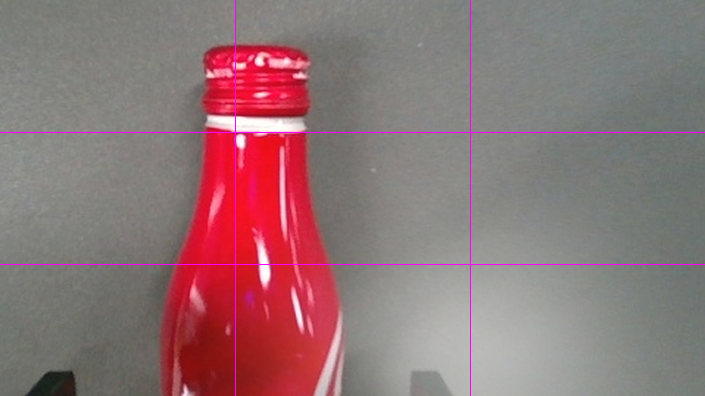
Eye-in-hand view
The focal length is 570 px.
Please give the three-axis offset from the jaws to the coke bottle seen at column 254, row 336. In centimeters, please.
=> Right by 0.5 cm / up by 1.9 cm / back by 1.4 cm
